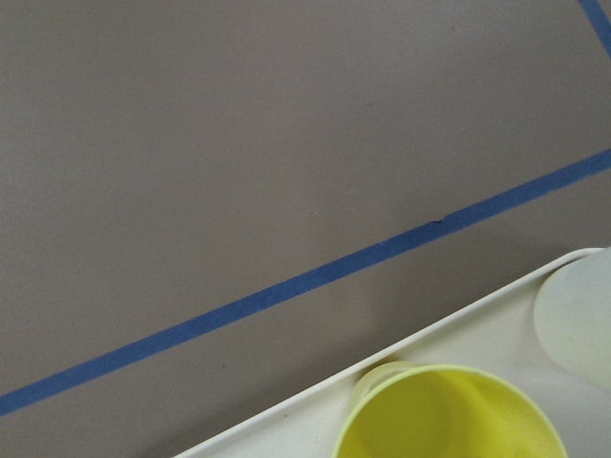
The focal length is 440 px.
I want to know how far pixel 28,209 is from the camera. Answer in inches.

About 9.8 inches.

I want to know how far pixel 336,34 is from the camera. Answer in inches.

About 10.2 inches.

I want to know how far pixel 156,405 is from the camera. Answer in inches.

About 9.0 inches.

